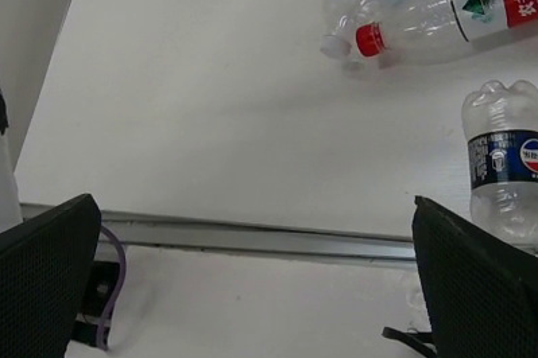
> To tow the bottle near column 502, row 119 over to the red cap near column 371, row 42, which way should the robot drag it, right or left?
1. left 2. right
1
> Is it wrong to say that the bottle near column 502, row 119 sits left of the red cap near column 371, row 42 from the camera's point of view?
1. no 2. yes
2
